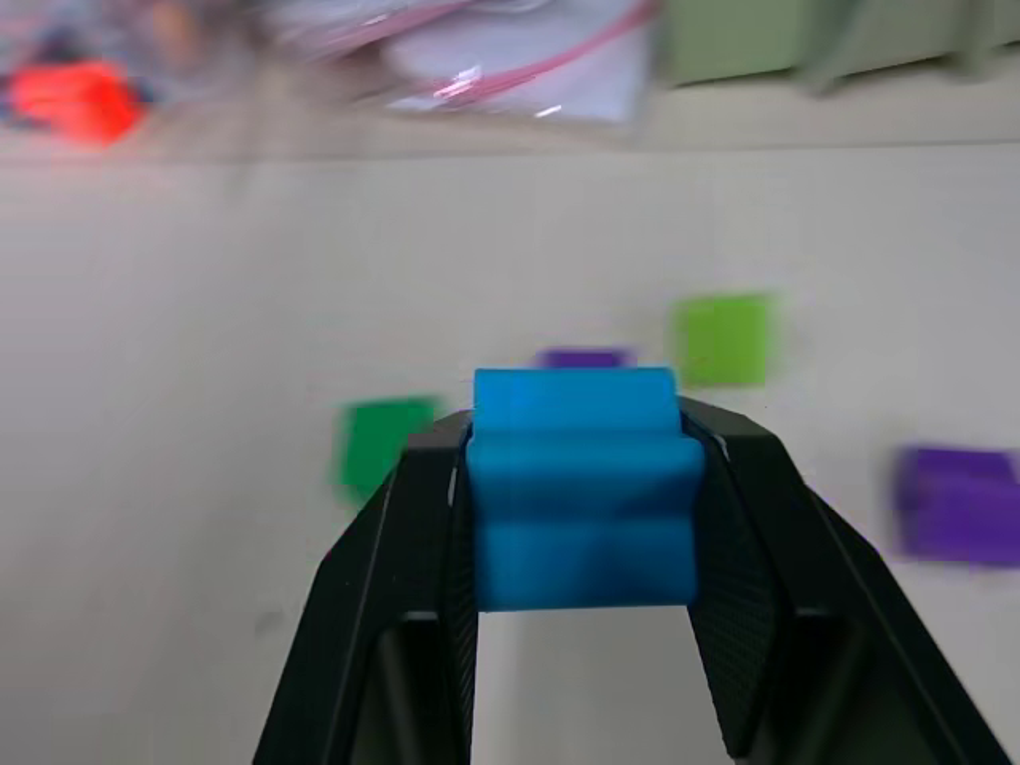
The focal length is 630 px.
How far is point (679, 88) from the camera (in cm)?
37.1
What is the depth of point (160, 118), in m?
0.40
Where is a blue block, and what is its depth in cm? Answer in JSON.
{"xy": [585, 486], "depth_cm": 7.3}
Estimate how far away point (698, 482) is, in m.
0.08
